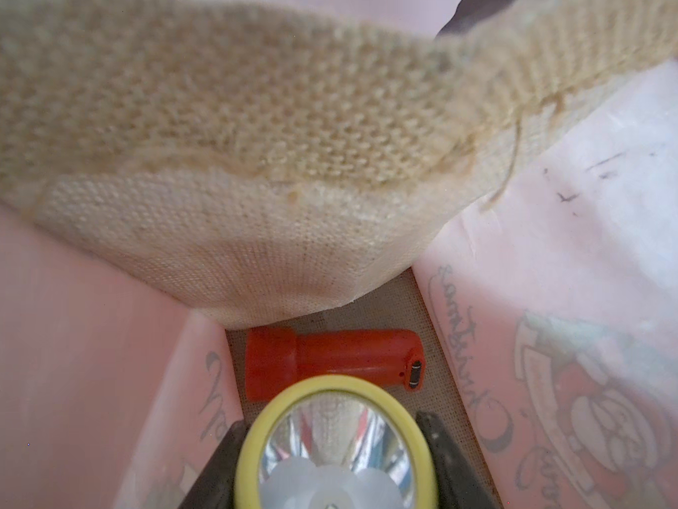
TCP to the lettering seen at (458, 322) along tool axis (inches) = 4.9
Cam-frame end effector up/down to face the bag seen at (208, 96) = up
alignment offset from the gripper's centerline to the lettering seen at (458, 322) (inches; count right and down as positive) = 3.6, 2.3
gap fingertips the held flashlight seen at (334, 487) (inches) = 0.9
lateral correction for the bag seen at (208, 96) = left
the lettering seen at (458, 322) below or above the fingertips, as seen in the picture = above
